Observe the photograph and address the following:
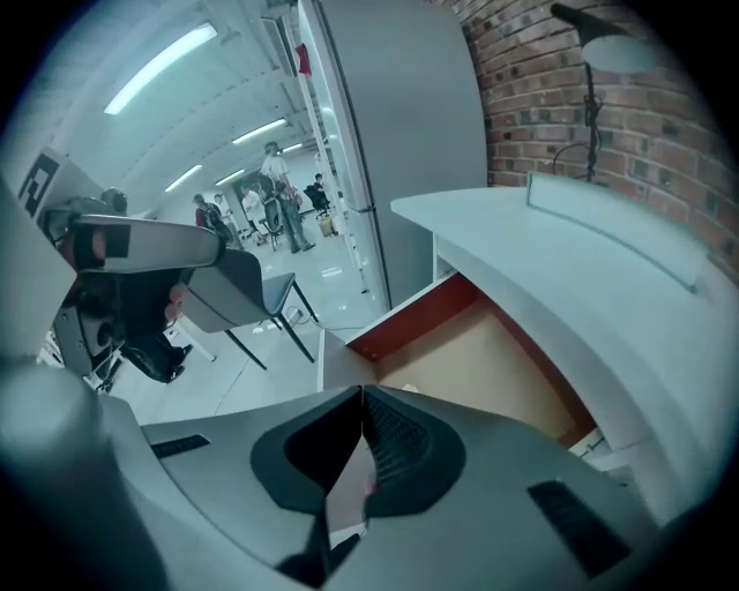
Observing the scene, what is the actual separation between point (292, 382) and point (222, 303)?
65.7 centimetres

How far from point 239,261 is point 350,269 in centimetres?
131.2

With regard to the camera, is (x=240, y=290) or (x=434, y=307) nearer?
(x=434, y=307)

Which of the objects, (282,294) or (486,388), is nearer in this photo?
(486,388)

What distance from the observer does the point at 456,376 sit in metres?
0.273

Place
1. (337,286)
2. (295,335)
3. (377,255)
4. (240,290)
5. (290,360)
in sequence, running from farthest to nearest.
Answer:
(337,286)
(290,360)
(295,335)
(377,255)
(240,290)

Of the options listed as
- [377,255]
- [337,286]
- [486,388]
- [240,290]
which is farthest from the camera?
[337,286]

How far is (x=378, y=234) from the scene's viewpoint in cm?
59.9

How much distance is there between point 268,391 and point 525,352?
4.027 ft

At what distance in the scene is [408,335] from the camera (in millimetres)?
354

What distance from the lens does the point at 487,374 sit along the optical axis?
0.801 feet

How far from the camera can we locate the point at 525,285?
0.216 ft

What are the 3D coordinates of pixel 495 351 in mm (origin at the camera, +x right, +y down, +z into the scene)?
(221, 89, 256)

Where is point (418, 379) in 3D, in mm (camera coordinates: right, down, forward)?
(97, 152, 311)

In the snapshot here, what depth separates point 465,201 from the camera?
18.4 cm

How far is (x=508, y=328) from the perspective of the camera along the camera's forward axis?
25.7 cm

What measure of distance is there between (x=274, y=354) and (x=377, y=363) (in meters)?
1.052

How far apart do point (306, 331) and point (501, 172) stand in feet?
4.699

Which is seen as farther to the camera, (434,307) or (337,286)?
(337,286)

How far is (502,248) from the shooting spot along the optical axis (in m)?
0.091

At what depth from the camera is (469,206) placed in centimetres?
16.8

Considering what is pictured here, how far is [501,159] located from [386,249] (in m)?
0.606

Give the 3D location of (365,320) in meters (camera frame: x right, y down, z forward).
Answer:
(-0.017, 0.140, 1.191)
